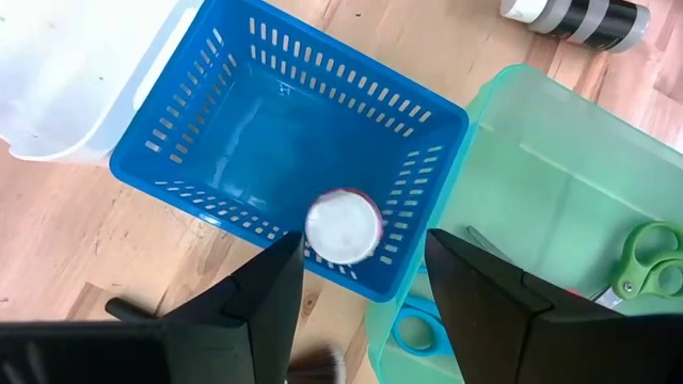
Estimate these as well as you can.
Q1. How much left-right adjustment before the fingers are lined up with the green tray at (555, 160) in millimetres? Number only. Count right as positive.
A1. 150

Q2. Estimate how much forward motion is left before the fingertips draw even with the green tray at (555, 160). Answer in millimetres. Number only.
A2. 153

